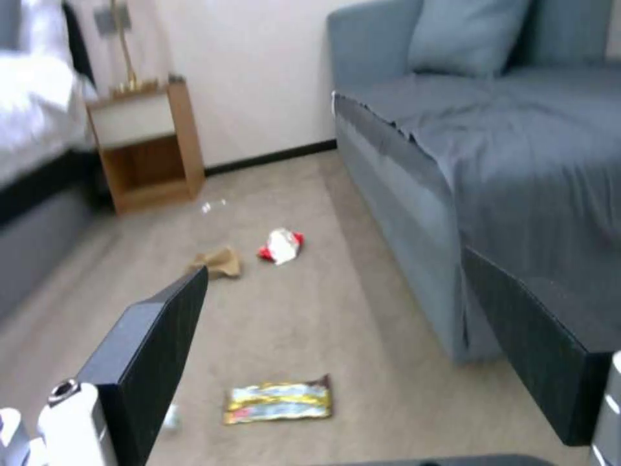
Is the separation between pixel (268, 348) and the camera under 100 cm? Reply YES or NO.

YES

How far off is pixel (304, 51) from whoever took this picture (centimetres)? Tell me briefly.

From the lens, pixel (304, 51) is about 180.2 cm away.

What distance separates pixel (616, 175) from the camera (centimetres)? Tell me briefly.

Measured from the camera, pixel (616, 175) is 45.5 cm away.

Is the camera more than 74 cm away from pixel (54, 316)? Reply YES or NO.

YES

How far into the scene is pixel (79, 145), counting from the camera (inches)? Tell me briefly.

Along the camera's viewing axis, pixel (79, 145) is 57.3 in out.

